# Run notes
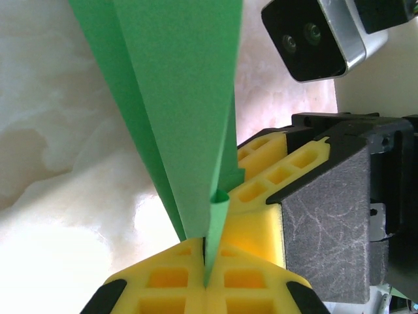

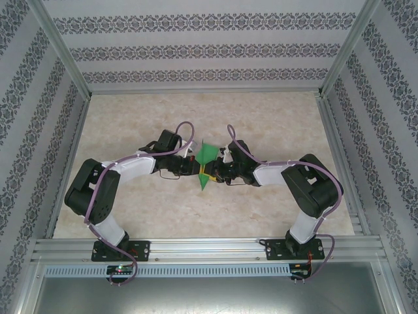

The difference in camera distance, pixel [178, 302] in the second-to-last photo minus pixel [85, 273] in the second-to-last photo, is -7.1 cm.
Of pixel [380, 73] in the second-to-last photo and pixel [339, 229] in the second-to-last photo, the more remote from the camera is pixel [380, 73] in the second-to-last photo.
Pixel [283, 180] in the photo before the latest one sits 9.6 cm from the camera.
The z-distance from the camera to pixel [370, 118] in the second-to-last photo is 10.5 cm.
